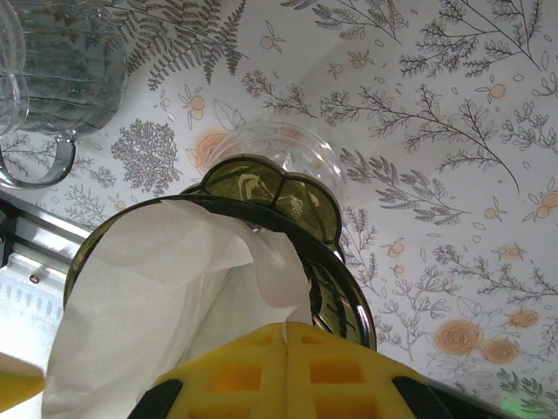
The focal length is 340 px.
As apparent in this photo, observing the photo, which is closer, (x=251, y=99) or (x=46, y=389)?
(x=46, y=389)

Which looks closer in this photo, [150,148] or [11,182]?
[11,182]

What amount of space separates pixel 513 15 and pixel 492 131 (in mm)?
72

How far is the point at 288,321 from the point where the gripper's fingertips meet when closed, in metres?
0.006

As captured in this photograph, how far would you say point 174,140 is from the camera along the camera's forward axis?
267 mm

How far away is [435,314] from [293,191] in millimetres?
218

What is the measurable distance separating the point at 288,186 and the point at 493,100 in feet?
0.571

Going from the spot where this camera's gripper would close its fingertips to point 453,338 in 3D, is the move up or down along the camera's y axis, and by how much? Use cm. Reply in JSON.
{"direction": "down", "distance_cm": 8.0}

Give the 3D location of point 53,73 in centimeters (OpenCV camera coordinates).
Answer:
(-13.3, -7.9, 19.7)

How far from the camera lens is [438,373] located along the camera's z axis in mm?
320

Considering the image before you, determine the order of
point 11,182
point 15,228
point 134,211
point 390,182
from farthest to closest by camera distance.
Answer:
point 15,228 → point 390,182 → point 11,182 → point 134,211

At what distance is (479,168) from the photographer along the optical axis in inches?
9.77

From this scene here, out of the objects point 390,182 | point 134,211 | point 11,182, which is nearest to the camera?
point 134,211

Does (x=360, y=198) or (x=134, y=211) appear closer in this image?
(x=134, y=211)

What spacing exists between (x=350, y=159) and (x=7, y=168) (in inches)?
11.54

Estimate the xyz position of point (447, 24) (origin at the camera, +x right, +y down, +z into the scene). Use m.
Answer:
(0.107, -0.119, 0.217)

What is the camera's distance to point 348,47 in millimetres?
229

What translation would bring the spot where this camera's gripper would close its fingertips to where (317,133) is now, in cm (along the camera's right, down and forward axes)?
(2.6, -9.2, 15.9)

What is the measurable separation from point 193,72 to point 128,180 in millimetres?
106

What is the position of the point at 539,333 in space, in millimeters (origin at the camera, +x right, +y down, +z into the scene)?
(223, 107, 292)

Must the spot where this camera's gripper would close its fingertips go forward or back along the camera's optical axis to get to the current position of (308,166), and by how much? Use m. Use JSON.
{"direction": "forward", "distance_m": 0.169}

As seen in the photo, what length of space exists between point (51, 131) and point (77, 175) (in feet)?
0.217

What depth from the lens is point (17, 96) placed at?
0.164 m

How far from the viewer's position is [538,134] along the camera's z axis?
235 millimetres

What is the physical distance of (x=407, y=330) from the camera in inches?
12.05

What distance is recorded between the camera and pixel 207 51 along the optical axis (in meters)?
0.240

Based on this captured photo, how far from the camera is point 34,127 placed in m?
0.215
